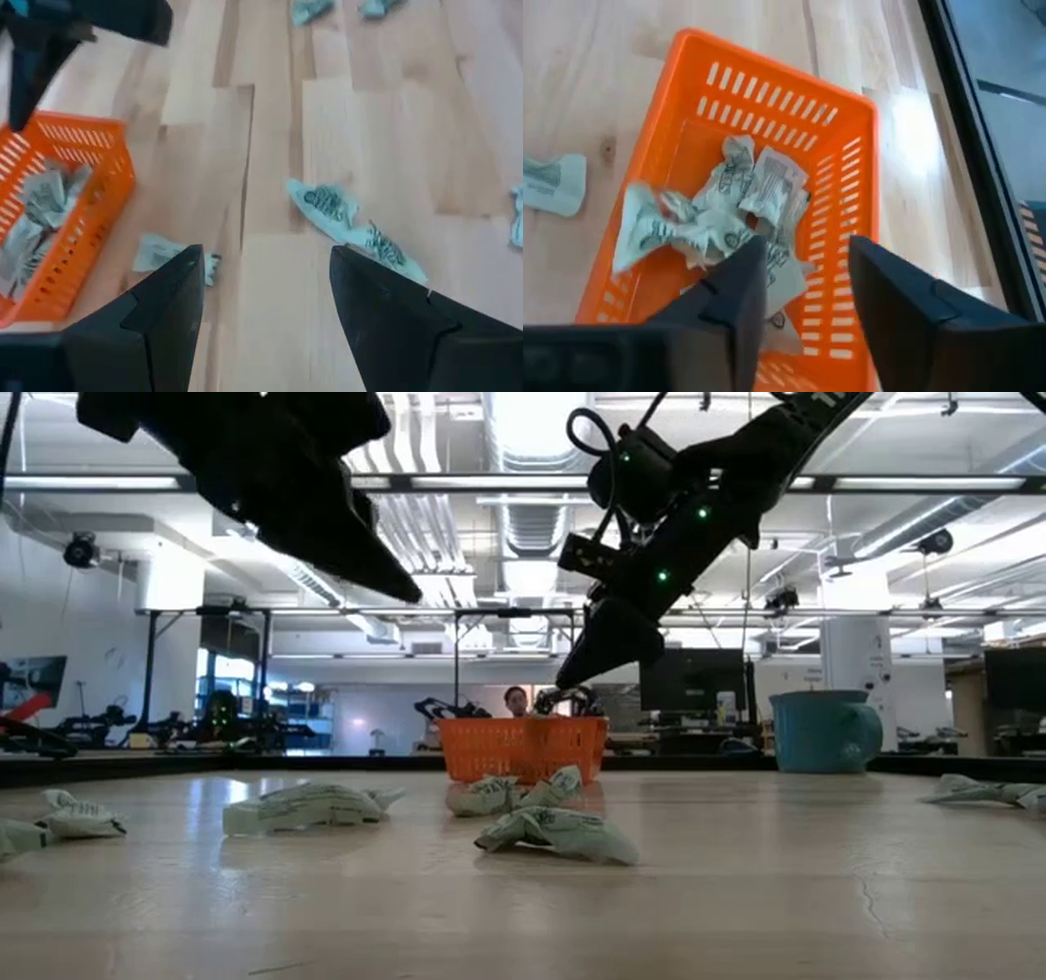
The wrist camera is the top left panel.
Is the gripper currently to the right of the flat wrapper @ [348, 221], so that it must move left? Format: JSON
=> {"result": false}
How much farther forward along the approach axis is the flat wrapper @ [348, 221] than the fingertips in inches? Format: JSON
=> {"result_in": 4.8}
